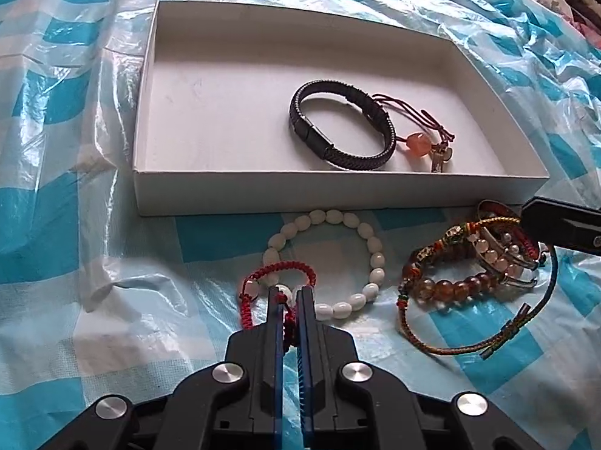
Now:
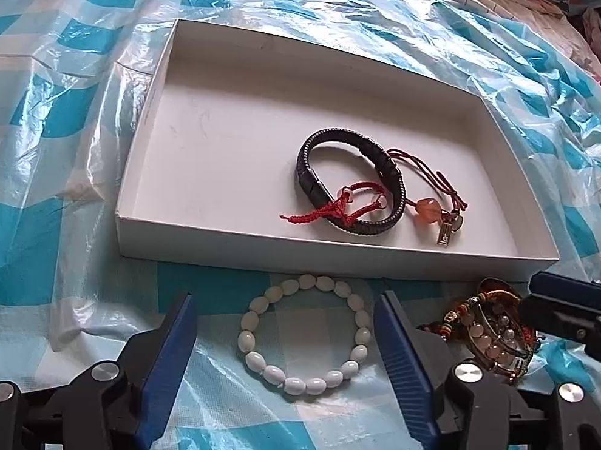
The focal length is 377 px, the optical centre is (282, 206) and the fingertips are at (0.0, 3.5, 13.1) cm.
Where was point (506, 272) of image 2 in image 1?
[501, 195]
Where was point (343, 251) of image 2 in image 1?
[348, 181]
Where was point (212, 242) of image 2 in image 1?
[225, 187]
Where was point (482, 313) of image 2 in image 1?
[486, 229]
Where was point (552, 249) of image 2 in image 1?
[540, 169]
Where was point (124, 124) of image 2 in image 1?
[122, 100]
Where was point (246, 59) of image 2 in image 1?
[226, 30]
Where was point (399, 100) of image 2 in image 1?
[376, 52]
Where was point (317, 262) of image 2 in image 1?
[325, 194]
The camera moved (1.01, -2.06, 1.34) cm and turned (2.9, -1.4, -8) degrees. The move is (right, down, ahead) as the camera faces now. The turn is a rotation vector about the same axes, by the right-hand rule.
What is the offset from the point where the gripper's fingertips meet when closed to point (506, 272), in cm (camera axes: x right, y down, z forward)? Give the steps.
In image 1: (501, 195)
Lens distortion: too large to triangulate
Estimated depth ≈ 22.2 cm
Right of the camera ≈ 15.4 cm
Down from the camera ≈ 4.5 cm
From the fingertips = (right, down, depth) - fingertips = (15.4, 4.5, 22.2) - (0.0, 3.5, 13.1) = (15.4, 1.0, 9.1) cm
Between the fingers? no
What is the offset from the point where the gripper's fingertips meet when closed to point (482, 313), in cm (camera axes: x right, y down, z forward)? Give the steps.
In image 1: (486, 229)
Lens distortion: too large to triangulate
Estimated depth ≈ 19.9 cm
Right of the camera ≈ 12.1 cm
Down from the camera ≈ 6.5 cm
From the fingertips = (right, down, depth) - fingertips = (12.1, 6.5, 19.9) - (0.0, 3.5, 13.1) = (12.1, 3.0, 6.8) cm
Between the fingers? no
